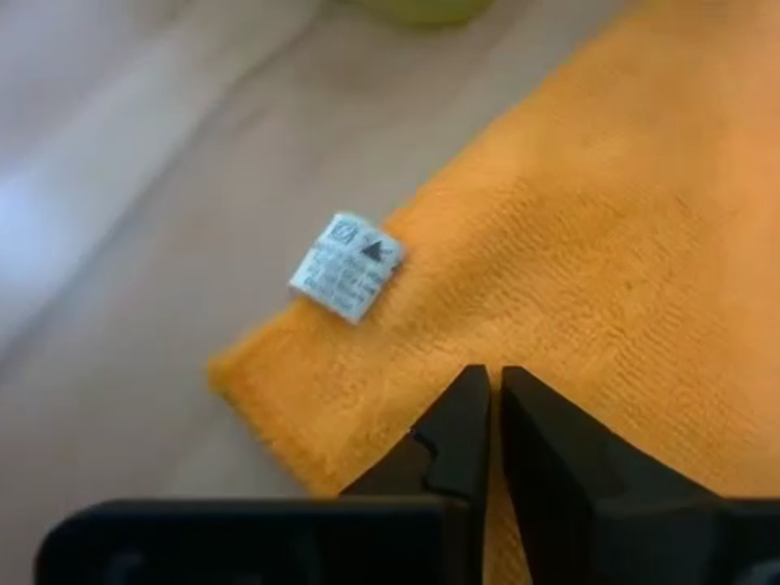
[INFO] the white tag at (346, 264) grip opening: 18 mm
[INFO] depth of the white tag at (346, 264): 110 mm
